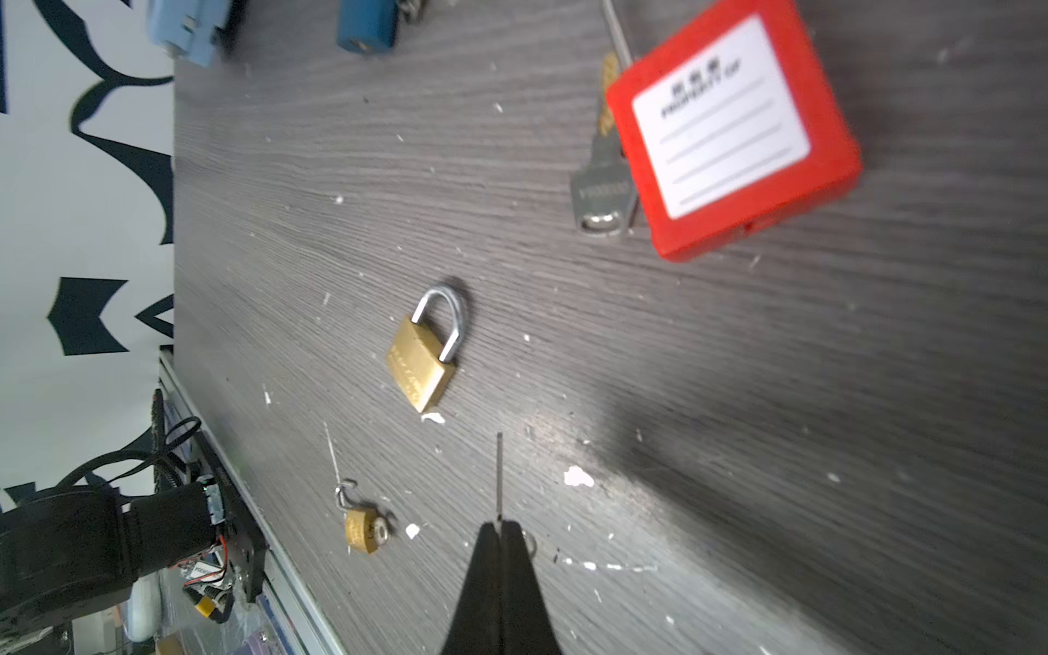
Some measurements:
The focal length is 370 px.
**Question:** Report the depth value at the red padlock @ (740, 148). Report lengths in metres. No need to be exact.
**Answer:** About 0.08 metres.

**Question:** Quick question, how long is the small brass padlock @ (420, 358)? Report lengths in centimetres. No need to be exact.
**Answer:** About 5 centimetres.

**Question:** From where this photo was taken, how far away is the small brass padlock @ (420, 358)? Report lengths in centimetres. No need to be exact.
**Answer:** About 16 centimetres.

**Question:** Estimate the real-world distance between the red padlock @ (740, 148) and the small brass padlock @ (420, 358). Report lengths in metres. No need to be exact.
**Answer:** About 0.13 metres.

